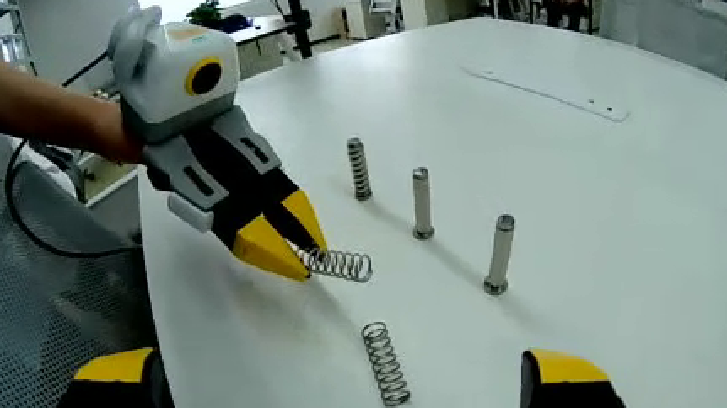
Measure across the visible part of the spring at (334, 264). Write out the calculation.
True size ≈ 4.3 cm
Endpoints: (301, 261), (371, 269)
Apparent size = sqrt((371 - 301)^2 + (269 - 261)^2) = 70 px
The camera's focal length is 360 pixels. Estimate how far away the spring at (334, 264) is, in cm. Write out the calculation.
Distance = focal length * true size / apparent size = 360 * 4.3 / 70 = 22.1 cm
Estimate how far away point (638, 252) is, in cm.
20.6
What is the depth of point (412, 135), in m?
0.420
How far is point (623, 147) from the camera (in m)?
0.321
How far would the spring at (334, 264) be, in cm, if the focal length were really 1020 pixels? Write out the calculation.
Distance = focal length * true size / apparent size = 1020 * 4.3 / 70 = 62.7 cm
